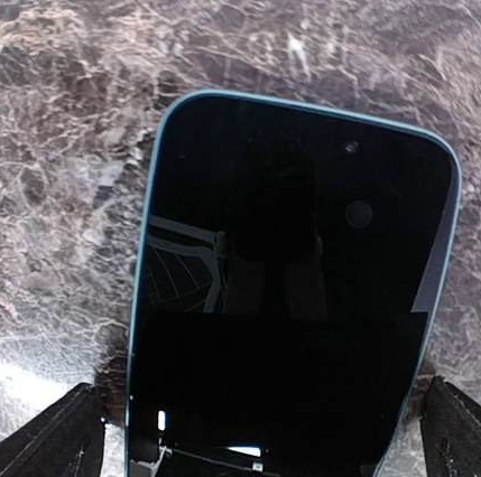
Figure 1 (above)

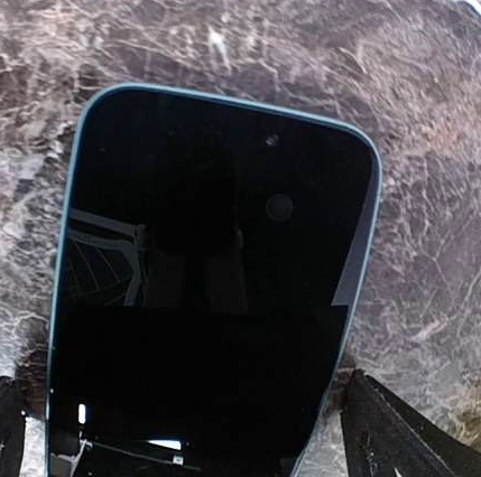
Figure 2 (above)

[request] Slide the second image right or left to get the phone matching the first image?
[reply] right
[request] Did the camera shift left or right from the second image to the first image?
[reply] left
